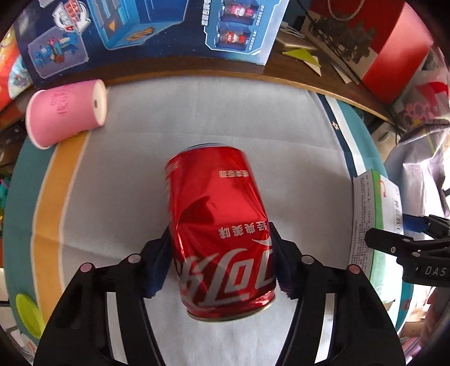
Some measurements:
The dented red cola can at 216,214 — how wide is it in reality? I'd estimate 0.053 metres.
